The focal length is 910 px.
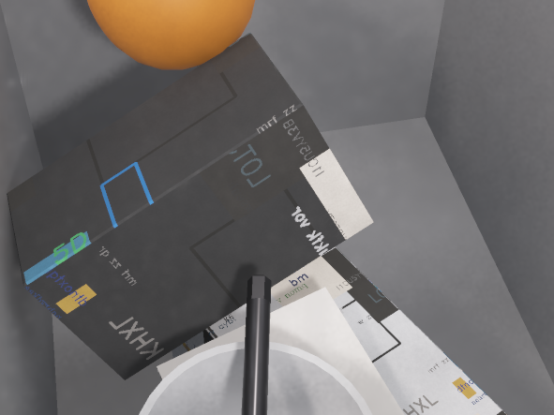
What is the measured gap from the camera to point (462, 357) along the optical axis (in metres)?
0.462

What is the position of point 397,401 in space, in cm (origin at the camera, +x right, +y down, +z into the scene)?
(4.8, 7.7, 36.6)

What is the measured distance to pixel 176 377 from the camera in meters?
0.330

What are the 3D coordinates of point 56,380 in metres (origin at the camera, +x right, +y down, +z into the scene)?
(-0.110, 0.086, 0.450)

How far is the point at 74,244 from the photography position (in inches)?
13.07

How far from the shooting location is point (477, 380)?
1.486 ft

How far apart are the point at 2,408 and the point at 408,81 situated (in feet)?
1.123

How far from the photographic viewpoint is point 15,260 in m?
0.375

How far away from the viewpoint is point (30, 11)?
0.464 metres

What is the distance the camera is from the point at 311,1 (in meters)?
0.497

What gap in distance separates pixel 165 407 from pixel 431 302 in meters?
0.198

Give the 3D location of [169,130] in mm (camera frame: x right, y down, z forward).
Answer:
(-42, -30, 351)

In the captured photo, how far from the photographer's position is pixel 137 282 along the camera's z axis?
34.7 cm

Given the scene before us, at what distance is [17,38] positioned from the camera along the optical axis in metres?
0.474
